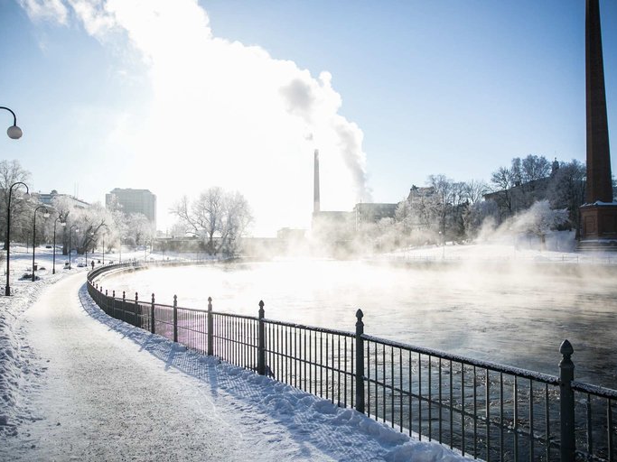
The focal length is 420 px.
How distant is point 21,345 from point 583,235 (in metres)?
60.2

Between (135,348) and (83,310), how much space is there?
10.9m

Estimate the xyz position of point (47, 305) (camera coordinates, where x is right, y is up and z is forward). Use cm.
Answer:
(-1413, -404, 2255)

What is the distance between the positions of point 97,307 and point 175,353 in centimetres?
1327

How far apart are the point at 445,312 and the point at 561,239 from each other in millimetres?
58045

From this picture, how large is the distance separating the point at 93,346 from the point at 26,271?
44.4 meters

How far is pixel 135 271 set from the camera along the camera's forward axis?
63.1 meters

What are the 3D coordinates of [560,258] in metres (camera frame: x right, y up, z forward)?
(31.48, -3.45, 51.97)

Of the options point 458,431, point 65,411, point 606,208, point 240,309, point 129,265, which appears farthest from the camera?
point 129,265

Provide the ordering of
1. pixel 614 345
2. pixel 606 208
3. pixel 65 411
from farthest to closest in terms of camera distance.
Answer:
pixel 606 208
pixel 614 345
pixel 65 411

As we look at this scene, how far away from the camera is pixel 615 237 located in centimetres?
5015

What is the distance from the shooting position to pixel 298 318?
2195cm

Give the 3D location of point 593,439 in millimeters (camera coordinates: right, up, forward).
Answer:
(5647, -4138, 8228)

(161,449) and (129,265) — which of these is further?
(129,265)

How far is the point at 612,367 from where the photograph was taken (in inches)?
503

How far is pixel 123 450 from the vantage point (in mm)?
5416

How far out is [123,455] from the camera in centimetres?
529

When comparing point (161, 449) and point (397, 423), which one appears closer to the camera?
point (161, 449)

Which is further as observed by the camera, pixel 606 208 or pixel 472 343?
pixel 606 208

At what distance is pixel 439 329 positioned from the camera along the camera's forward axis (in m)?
18.9

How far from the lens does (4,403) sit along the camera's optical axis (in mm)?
6630

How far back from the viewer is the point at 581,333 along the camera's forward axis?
17.9 m

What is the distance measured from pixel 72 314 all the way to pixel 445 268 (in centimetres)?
5246
